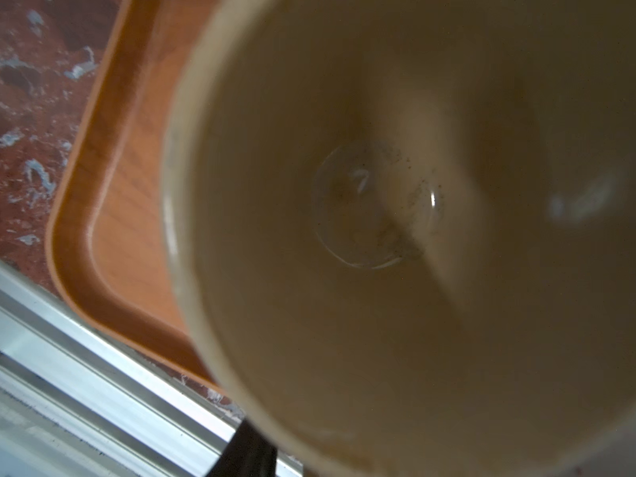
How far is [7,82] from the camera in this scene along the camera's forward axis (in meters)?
0.126

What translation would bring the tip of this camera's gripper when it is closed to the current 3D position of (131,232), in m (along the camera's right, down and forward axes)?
(-0.091, -0.054, 0.038)

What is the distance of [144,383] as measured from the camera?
15.0cm

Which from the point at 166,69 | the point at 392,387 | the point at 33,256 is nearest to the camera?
the point at 392,387

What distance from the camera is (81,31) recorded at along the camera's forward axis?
121 mm

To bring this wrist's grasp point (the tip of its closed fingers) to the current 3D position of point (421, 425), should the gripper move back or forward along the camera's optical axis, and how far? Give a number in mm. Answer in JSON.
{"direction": "back", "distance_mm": 38}

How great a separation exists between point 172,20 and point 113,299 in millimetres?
123

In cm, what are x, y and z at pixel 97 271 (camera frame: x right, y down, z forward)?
(-10.8, 1.5, 13.6)

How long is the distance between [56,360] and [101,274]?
5.8 centimetres

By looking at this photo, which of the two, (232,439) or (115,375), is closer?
(232,439)

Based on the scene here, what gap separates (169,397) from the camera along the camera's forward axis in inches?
5.94

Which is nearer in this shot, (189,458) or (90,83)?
(90,83)

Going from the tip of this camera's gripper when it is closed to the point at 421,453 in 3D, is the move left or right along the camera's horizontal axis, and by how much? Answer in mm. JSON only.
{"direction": "right", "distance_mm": 18}

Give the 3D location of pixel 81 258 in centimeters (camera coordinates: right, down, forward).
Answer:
(-11.3, 0.9, 13.3)

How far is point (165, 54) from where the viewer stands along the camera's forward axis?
11.8 centimetres

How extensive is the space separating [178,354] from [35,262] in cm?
8.5

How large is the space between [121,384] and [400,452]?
6.44 inches

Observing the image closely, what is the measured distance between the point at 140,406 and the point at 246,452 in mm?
127

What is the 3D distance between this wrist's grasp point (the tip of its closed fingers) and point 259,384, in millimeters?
56

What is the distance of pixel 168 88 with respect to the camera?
12.0cm

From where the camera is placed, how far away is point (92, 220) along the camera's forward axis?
13.1 cm

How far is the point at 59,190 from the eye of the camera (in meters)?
0.117

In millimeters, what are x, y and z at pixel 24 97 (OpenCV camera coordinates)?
(-133, -60, 127)

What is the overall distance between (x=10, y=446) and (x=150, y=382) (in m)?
0.089

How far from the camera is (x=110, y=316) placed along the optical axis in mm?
134

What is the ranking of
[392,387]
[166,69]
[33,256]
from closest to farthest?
[392,387]
[166,69]
[33,256]

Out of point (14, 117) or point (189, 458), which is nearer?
point (14, 117)
